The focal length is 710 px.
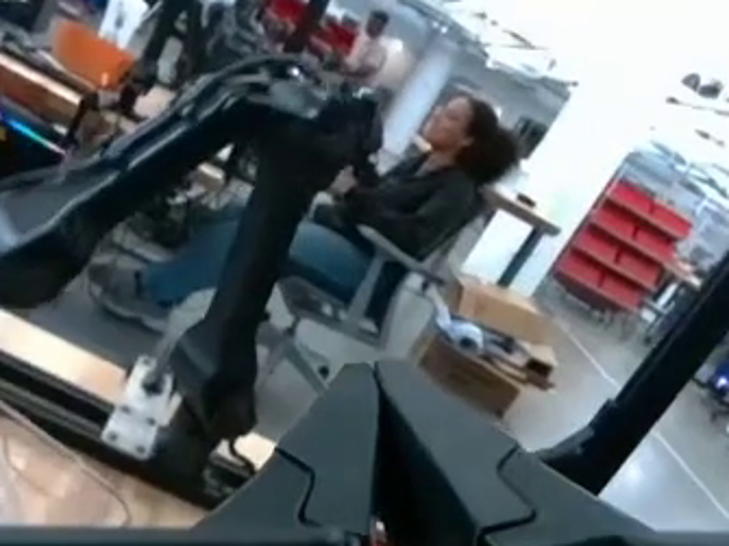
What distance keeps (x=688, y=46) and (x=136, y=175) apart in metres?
4.885

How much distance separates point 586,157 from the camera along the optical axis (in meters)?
4.744

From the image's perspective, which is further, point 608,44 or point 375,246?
point 608,44

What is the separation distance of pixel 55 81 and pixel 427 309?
2.538m

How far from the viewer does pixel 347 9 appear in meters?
4.852

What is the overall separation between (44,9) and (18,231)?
4.677 metres

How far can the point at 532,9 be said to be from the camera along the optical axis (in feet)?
15.622

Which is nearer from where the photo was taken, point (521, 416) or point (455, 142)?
point (455, 142)

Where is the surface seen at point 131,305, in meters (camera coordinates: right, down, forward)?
(-0.940, 0.132, 2.779)

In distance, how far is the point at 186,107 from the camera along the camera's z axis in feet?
1.691

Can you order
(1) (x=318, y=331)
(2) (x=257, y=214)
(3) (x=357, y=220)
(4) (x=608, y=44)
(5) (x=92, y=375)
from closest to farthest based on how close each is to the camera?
(2) (x=257, y=214) < (5) (x=92, y=375) < (3) (x=357, y=220) < (1) (x=318, y=331) < (4) (x=608, y=44)

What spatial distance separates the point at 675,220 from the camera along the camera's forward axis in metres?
4.779

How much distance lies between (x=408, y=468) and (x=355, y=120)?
49.3 centimetres

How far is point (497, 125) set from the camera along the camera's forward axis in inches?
102.58

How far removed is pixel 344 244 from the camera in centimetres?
256.3

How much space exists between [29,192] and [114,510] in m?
0.318

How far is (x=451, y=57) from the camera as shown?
484.6 centimetres

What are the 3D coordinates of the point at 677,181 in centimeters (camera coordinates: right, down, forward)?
(203.5, -59.7, 474.1)

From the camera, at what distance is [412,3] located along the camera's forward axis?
4.831 m

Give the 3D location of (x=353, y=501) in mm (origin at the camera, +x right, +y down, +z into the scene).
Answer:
(-1, 20, 63)

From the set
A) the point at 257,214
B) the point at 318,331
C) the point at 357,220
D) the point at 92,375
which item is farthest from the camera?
the point at 318,331

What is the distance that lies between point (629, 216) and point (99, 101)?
3.753 m

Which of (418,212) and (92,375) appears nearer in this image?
(92,375)
